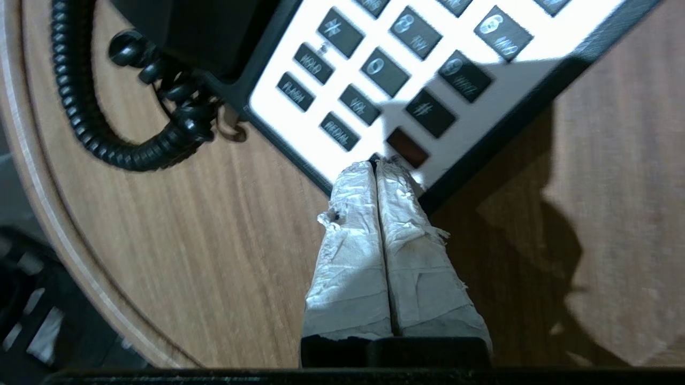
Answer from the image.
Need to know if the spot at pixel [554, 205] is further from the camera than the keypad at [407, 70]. Yes
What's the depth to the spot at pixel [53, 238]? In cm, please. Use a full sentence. The spot at pixel [53, 238] lies at roughly 22.7 cm from the camera.
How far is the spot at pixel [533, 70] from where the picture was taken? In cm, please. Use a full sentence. Relative to the camera, the spot at pixel [533, 70] sits at a depth of 9.8 cm.
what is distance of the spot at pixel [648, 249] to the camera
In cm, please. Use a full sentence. The z-distance from the camera to the spot at pixel [648, 249] is 13.6 cm.
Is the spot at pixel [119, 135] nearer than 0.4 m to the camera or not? Yes
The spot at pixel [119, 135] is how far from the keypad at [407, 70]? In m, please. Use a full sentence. The distance of the keypad at [407, 70] from the spot at pixel [119, 135] is about 0.176 m.
